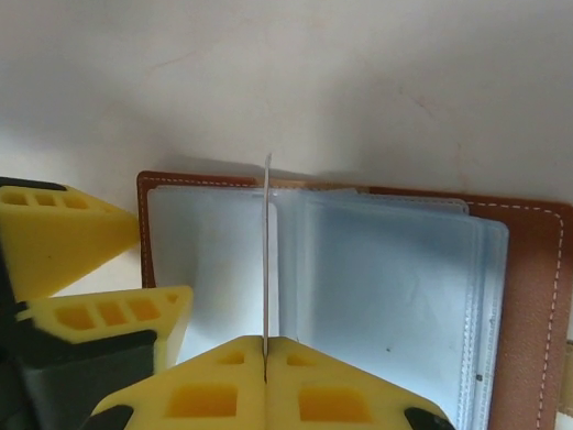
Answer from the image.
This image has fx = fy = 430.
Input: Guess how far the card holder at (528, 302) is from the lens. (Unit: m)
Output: 0.13
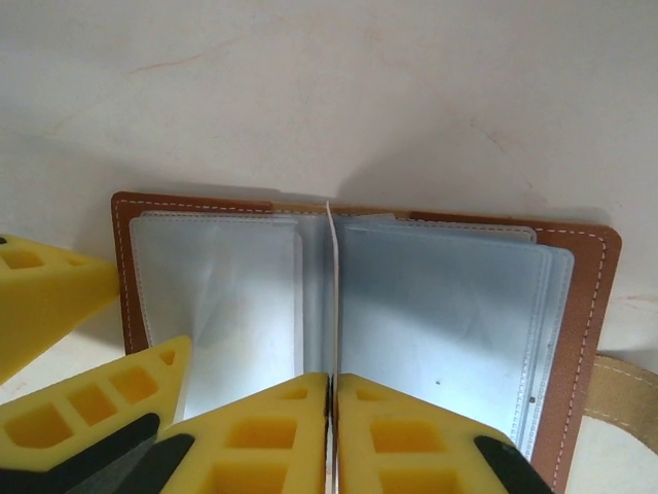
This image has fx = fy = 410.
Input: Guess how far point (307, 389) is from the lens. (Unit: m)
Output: 0.08
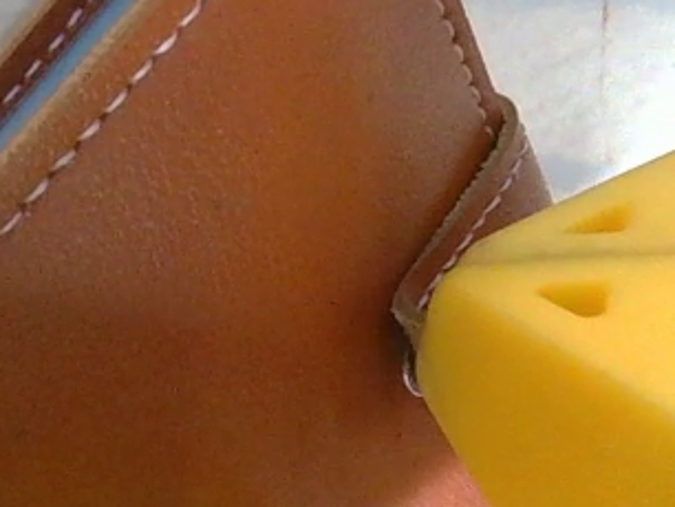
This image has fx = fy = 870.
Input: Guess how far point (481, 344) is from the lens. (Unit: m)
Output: 0.08
